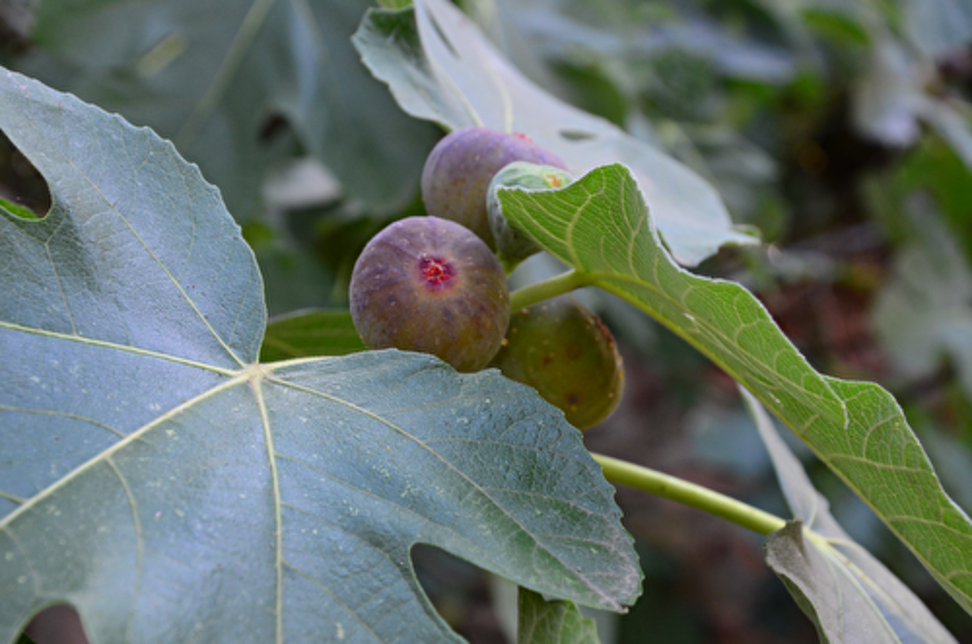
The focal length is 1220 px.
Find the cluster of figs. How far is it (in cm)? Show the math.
Pixel: (471, 281)
Edge pixels: (424, 168), (584, 429)
Span in pixels = sqrt((584 - 424)^2 + (429 - 168)^2) = 306 px
True span: about 7.6 cm
Depth = focal length * true span / span in pixels = 1220 * 7.6 / 306 = 30.3 cm
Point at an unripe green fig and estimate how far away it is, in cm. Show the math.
Pixel: (430, 292)
Edge pixels: (358, 257), (504, 329)
Span in pixels = sqrt((504 - 358)^2 + (329 - 257)^2) = 163 px
True span: about 3.9 cm
Depth = focal length * true span / span in pixels = 1220 * 3.9 / 163 = 29.2 cm
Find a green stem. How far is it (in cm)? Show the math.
Pixel: (689, 495)
Edge pixels: (591, 454), (780, 528)
Span in pixels = sqrt((780 - 591)^2 + (528 - 454)^2) = 203 px
True span: about 5.6 cm
Depth = focal length * true span / span in pixels = 1220 * 5.6 / 203 = 33.7 cm
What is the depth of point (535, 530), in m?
0.27
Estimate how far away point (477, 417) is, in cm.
27.7
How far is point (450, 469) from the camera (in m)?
0.27
